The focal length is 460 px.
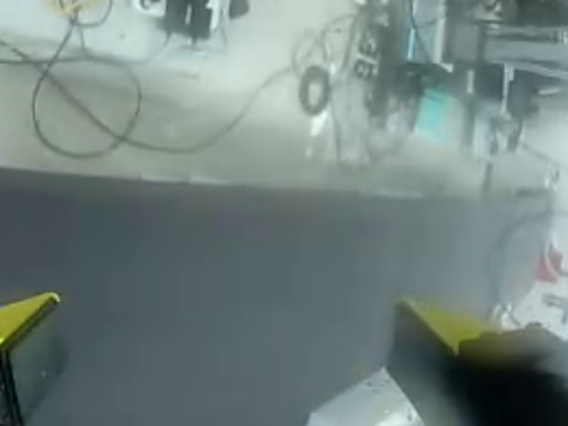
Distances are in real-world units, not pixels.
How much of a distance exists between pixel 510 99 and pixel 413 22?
0.781m

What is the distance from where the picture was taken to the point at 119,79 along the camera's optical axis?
3.671 feet

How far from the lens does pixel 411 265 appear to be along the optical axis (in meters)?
0.936

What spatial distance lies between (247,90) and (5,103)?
2.662 feet

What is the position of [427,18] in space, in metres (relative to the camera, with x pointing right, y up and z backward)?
(0.693, 0.881, -1.952)

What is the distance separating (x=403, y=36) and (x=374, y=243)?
158.5cm

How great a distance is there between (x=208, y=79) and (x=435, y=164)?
5.435 ft

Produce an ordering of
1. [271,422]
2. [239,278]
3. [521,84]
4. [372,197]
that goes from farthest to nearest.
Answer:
[521,84] > [372,197] > [271,422] > [239,278]

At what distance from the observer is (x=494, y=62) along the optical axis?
212.7cm

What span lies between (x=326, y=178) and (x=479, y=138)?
1.193 metres

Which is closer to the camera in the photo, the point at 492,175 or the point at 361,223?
the point at 361,223

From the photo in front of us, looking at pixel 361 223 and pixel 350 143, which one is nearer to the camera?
pixel 361 223

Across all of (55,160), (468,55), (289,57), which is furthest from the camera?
(468,55)

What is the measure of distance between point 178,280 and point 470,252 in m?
1.107

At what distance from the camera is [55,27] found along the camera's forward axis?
0.864 m

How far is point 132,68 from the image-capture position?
3.734 ft

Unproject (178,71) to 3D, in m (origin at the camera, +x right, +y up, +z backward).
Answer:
(-0.306, 0.409, -1.264)

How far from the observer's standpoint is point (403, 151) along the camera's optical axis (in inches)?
92.62

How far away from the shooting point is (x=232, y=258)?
503 millimetres

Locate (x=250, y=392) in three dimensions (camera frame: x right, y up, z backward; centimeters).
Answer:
(-4.0, -24.4, -59.2)

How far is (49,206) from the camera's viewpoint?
327 millimetres

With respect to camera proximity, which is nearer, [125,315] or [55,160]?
[125,315]

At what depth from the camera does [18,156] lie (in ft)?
3.150
